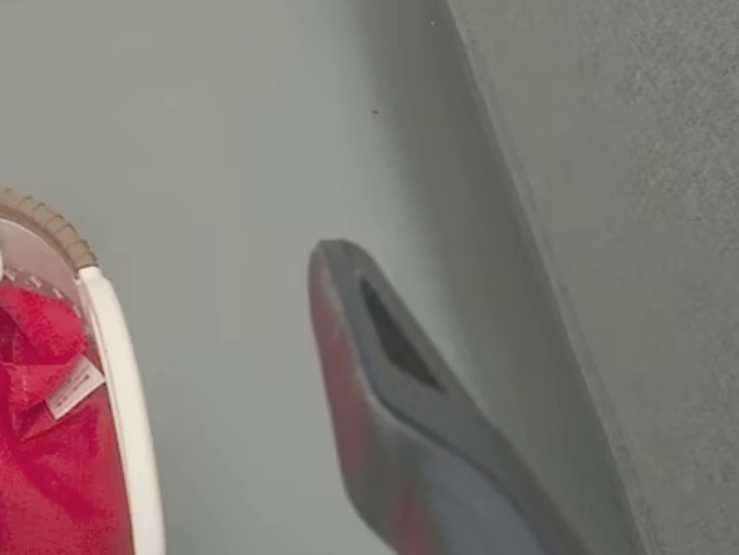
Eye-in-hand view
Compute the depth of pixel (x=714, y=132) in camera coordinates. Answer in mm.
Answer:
About 259 mm
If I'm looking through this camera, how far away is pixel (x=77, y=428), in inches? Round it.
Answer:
About 14 in
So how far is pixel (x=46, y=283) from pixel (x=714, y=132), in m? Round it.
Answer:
About 0.26 m
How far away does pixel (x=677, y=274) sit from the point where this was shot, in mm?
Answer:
About 286 mm
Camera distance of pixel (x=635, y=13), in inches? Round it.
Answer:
About 11 in
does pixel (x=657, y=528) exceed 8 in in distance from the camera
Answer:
Yes
